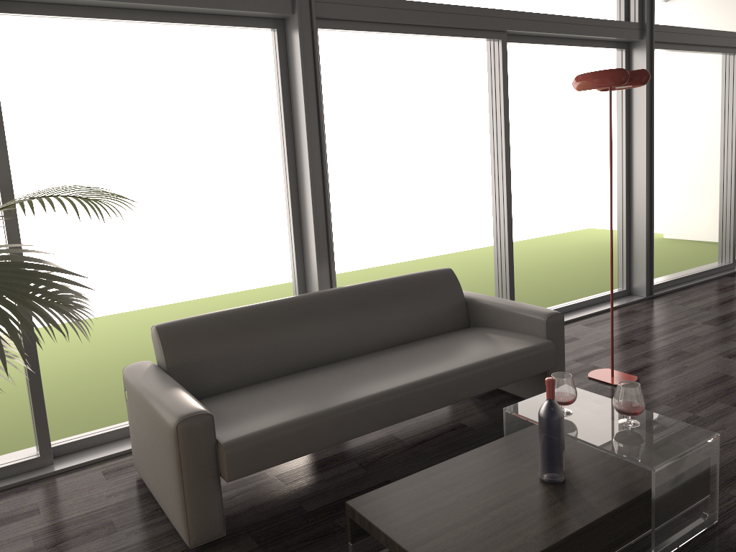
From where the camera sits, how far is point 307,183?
3710mm

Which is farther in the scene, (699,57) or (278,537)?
(699,57)

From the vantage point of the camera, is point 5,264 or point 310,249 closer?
point 5,264

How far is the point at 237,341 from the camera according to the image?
9.96 ft

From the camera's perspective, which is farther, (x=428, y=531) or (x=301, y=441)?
(x=301, y=441)

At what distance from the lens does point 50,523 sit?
8.63 feet

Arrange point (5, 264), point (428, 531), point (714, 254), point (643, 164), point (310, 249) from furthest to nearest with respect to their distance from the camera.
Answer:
point (714, 254), point (643, 164), point (310, 249), point (428, 531), point (5, 264)

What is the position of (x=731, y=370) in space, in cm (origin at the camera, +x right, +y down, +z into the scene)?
(219, 72, 383)

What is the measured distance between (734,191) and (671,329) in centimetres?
257

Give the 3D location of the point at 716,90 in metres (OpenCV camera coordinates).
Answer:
(4.42, -2.04, 8.07)

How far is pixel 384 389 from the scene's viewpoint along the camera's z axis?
274cm

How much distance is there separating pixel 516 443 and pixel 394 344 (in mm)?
1088

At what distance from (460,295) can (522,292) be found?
2601 millimetres

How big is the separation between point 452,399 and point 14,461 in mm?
2115

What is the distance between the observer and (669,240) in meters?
8.71

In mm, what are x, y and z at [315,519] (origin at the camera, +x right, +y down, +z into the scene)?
(-211, 1068, 2538)

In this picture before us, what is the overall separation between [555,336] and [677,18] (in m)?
6.84

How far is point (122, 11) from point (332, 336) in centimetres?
195

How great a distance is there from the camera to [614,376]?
3832mm

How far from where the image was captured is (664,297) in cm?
567

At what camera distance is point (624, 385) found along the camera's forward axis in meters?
2.44

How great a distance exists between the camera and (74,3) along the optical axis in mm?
3041

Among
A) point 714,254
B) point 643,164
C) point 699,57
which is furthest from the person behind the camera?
point 699,57
